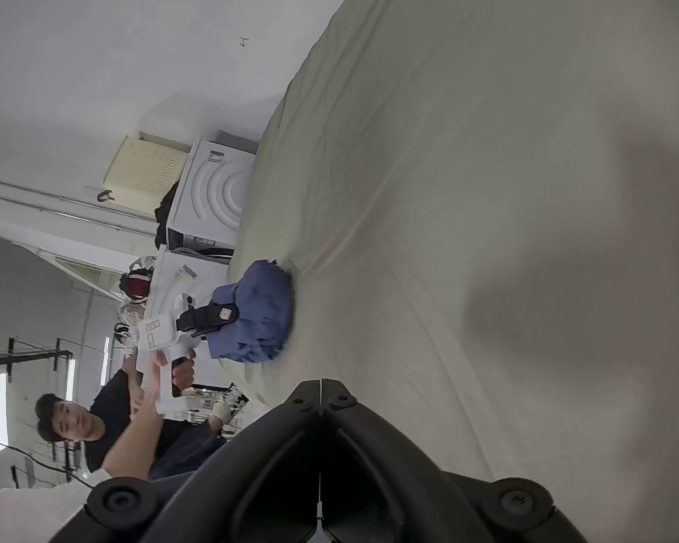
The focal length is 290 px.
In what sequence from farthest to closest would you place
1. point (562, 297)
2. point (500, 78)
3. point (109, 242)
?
point (109, 242)
point (500, 78)
point (562, 297)

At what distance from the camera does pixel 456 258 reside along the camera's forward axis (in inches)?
7.15

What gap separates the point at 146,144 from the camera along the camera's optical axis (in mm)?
1381

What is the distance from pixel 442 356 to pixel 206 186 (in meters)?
1.41

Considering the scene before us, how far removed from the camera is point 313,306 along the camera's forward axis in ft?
1.21

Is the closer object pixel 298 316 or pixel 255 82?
pixel 298 316

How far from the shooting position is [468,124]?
182 mm

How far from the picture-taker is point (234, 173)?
1.38 meters

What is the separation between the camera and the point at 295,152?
23.43 inches

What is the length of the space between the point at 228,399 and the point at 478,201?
1.19 m

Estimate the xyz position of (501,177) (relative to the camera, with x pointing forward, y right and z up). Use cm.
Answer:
(15.5, 10.2, 5.8)

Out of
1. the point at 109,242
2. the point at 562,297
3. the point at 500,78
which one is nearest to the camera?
the point at 562,297

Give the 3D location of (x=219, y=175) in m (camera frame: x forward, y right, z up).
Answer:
(1.335, -0.615, 0.496)

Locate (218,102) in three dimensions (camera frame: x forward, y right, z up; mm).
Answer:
(1230, -616, 880)

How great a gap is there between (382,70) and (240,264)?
30.00 inches

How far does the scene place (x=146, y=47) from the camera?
2.749 ft

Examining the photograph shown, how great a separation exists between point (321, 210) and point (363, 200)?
4.43 inches

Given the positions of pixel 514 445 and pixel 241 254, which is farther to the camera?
pixel 241 254

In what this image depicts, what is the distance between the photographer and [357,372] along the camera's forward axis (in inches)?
10.10

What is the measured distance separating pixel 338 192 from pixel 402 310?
0.20 m

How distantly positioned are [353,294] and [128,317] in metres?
1.34

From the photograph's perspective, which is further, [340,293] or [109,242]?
[109,242]

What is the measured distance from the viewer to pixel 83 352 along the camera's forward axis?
12.826ft
